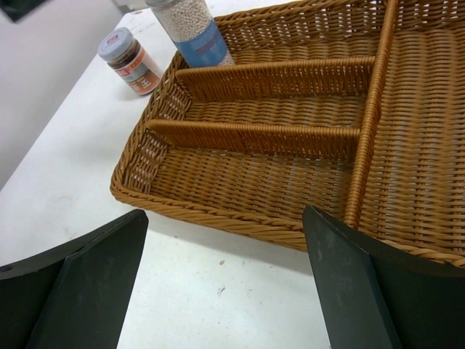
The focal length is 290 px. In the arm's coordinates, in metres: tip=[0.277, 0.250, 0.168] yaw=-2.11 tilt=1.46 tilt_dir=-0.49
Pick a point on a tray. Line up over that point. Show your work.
Tray: at (225, 176)
Where the gripper would land: (295, 277)
Gap right in the image: about -0.065 m
Gap up in the image: about 0.120 m
Image right, in the arm's axes = (cos(yaw), sin(yaw)) = (cos(-2.11), sin(-2.11)) = (-0.513, -0.858)
Image up, in the arm's axes = (-sin(yaw), cos(yaw)) = (0.858, -0.513)
Move = gap right * image right + gap up * image up = -0.065 * (-0.513, -0.858) + 0.120 * (0.858, -0.513) = (0.136, -0.006) m
Goal = tip + move = (0.277, 0.250) + (0.136, -0.006) = (0.413, 0.244) m
Length of the move = sqrt(0.136^2 + (-0.006)^2) = 0.136 m
Lined up before the move (within 0.02 m)? 0.136 >= 0.02, so no
